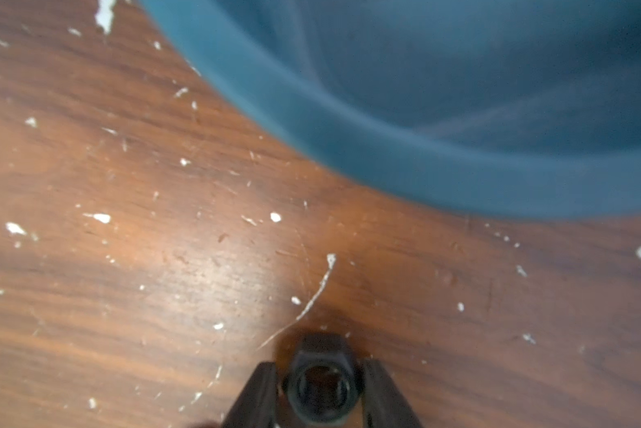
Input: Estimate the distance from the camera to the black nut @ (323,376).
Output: Its depth is about 9.6cm.
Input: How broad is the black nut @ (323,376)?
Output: Somewhere near 2.4cm.
